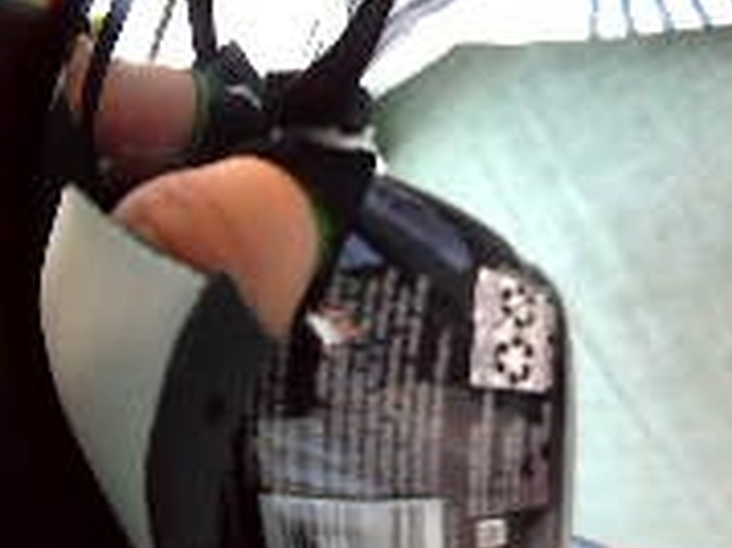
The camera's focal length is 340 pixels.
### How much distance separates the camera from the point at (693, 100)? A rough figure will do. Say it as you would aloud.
Five centimetres

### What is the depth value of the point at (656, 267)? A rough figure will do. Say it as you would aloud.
Nine centimetres

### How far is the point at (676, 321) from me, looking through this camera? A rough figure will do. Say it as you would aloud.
Nine centimetres

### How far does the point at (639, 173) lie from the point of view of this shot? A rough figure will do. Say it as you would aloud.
Eight centimetres

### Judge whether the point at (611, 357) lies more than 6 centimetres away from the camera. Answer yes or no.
Yes

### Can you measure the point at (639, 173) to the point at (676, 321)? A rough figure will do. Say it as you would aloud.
Six centimetres

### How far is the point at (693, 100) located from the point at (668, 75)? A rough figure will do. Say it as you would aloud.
One centimetre

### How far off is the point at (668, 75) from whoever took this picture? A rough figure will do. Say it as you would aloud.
Six centimetres

